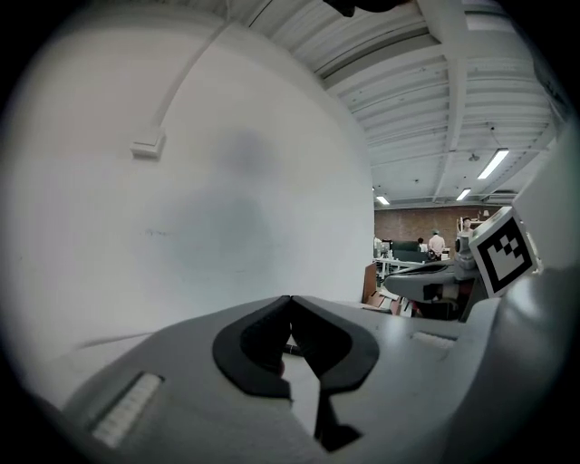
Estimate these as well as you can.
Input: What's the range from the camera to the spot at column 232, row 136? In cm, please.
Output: 44.2 centimetres
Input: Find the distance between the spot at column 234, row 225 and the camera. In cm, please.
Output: 46.4 centimetres
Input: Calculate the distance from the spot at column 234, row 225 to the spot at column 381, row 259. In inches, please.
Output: 141.4 inches
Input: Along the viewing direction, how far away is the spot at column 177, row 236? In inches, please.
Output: 13.5 inches
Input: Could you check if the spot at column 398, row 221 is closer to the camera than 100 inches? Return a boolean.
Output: False
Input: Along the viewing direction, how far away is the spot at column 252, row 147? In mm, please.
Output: 501 millimetres
